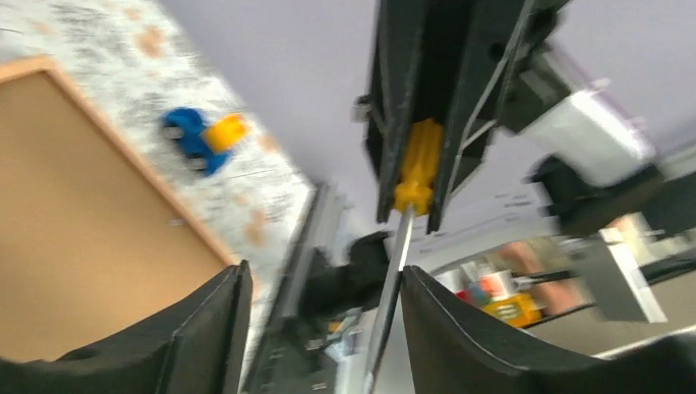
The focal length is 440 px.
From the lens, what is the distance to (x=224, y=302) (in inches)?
4.22

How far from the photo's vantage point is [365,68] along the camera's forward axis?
30.88 inches

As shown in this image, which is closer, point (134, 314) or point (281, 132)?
point (134, 314)

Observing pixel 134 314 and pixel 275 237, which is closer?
pixel 134 314

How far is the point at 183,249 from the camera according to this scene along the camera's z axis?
467 mm

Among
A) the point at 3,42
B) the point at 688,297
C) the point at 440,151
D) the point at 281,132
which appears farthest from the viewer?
the point at 688,297

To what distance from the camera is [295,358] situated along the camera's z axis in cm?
54.2

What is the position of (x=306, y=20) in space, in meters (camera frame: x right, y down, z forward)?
(-0.071, -0.298, 0.749)

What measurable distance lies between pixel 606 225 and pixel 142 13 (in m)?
0.69

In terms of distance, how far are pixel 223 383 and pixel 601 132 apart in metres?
0.42

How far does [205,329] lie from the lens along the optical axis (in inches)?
3.54

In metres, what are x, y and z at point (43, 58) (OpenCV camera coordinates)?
(-0.312, -0.142, 0.438)

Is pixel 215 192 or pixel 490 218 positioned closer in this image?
pixel 490 218

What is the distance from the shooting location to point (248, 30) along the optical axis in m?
0.76

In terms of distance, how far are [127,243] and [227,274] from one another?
0.33 metres

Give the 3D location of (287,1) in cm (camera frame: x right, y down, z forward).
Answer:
(-10.2, -32.5, 73.6)

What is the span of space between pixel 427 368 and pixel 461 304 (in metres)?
0.02

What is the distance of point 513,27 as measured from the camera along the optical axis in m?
0.19

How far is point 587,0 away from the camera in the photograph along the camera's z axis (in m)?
0.69

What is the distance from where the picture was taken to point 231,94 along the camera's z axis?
0.74 meters

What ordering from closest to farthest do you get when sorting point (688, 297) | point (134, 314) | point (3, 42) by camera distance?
1. point (134, 314)
2. point (3, 42)
3. point (688, 297)

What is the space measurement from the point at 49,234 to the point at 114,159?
0.410 feet

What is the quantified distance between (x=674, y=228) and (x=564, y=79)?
778mm
